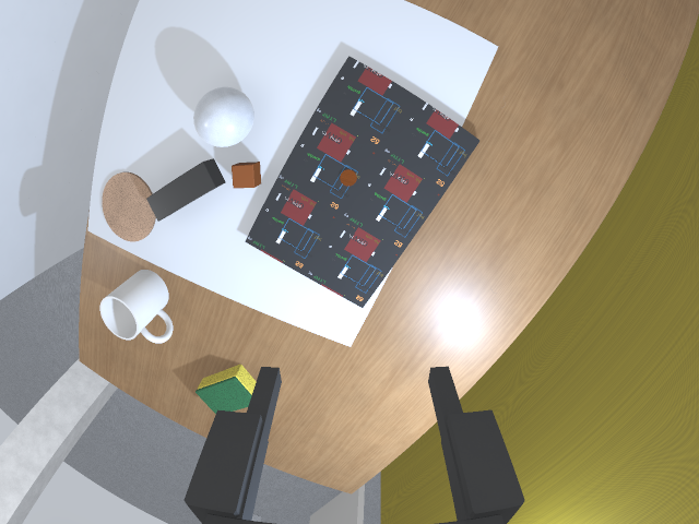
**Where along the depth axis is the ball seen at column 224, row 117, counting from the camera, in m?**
Close to 0.304 meters.

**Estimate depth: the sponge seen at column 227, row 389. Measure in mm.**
Somewhere near 480 millimeters.

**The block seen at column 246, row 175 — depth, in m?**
0.363 meters or so.

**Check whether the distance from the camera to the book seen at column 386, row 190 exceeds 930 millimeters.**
Nope.

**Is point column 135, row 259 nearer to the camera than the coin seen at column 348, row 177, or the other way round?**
I'd say the coin seen at column 348, row 177.

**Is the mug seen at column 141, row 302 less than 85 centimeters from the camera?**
Yep.

